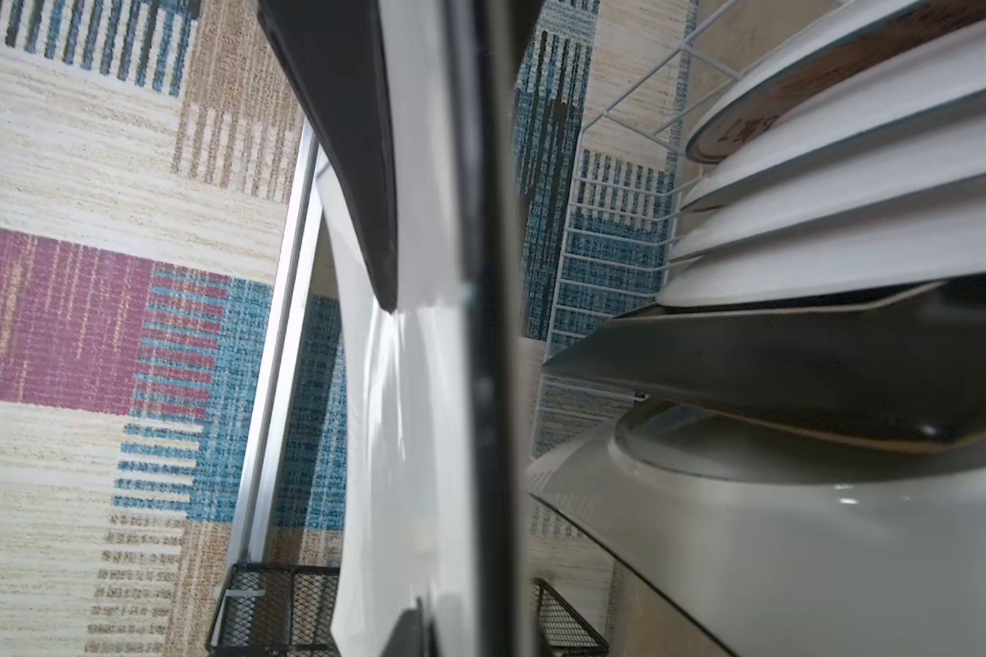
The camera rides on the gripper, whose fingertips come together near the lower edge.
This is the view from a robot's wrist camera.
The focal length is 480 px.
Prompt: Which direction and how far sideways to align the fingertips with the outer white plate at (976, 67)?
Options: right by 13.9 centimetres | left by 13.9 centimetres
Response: right by 13.9 centimetres

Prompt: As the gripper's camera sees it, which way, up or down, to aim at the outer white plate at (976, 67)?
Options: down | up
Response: up

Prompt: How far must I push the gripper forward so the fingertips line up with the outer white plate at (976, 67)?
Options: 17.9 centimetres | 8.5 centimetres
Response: 8.5 centimetres

